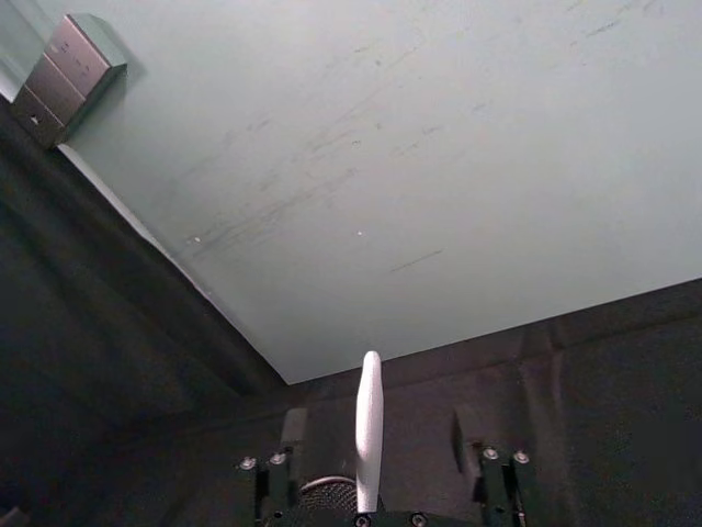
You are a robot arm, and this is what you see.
Is pixel (410,131) at less than 340mm from the camera? No
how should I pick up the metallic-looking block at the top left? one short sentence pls Grip it firmly across two opposite sides and keep it from tipping off the table edge.
I'm wondering how far the point at (370,422) is from pixel (431,418). I need it in mm. Leave out the unit. 228
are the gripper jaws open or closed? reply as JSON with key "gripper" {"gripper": "open"}
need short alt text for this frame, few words Wrist-camera view of a scuffed pale tabletop
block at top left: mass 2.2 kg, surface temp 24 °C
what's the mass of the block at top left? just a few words 2.2 kg
Quick one: depth of the point at (370,422) in mm? Leave out the unit. 161
